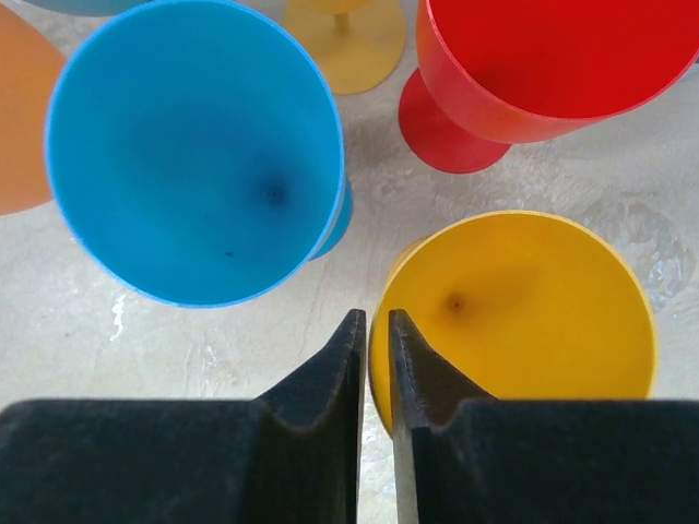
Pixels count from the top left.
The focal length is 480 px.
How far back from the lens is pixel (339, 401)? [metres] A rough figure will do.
0.08 metres

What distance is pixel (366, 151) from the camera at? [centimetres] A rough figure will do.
29 centimetres

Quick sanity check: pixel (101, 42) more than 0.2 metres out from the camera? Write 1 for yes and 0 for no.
0

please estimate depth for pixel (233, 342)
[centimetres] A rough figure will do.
30 centimetres

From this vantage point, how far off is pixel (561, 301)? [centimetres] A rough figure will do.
16 centimetres

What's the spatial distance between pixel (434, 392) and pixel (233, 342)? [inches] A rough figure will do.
9 inches

